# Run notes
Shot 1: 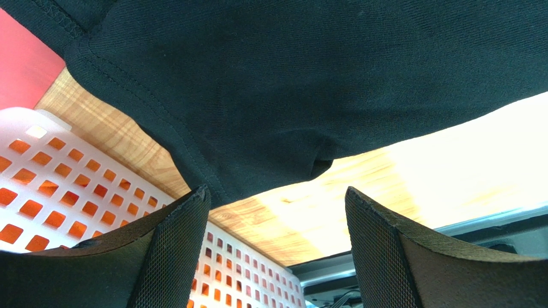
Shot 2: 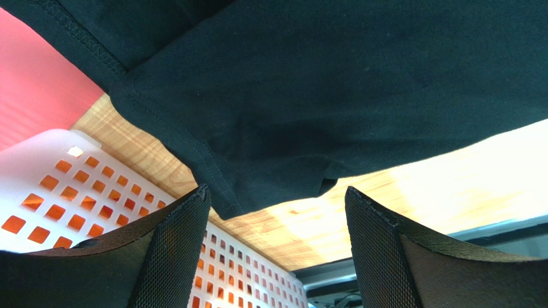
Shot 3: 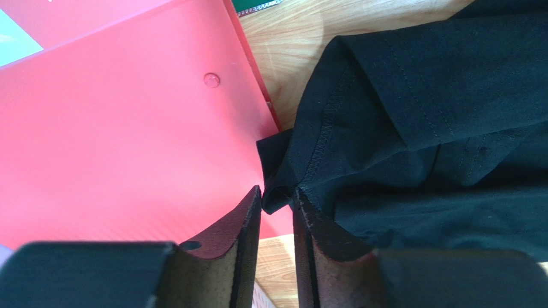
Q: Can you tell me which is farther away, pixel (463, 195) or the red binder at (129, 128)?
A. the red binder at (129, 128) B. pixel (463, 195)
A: B
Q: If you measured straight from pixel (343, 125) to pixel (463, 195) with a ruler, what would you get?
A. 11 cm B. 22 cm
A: A
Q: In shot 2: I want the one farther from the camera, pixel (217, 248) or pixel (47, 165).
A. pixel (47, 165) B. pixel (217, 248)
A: B
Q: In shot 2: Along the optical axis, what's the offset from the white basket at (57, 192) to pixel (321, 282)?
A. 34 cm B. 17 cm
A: B
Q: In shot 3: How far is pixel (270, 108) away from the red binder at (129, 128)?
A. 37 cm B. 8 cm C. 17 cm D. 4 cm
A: B
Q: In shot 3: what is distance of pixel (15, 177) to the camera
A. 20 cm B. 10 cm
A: A
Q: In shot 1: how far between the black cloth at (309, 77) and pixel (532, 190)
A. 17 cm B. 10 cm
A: A
